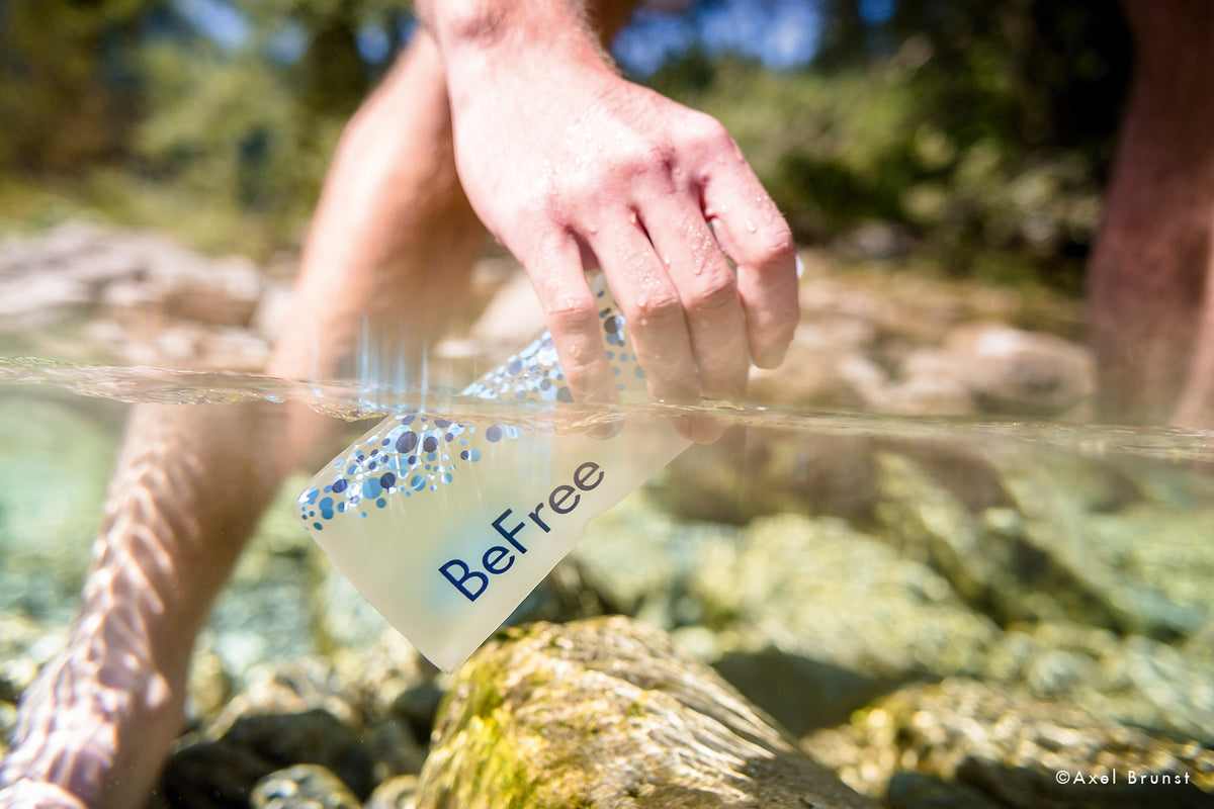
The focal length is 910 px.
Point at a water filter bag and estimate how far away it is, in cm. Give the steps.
Location: (479, 499)
Opposite edges: (351, 578), (642, 389)
Apparent size = √((642 − 351)² + (578 − 389)²) = 347 px
True size ≈ 12.5 cm
Depth = focal length × true size / apparent size = 910 × 12.5 / 347 = 32.8 cm
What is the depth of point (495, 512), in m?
0.325
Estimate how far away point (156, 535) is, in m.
0.449
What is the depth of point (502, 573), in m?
0.327
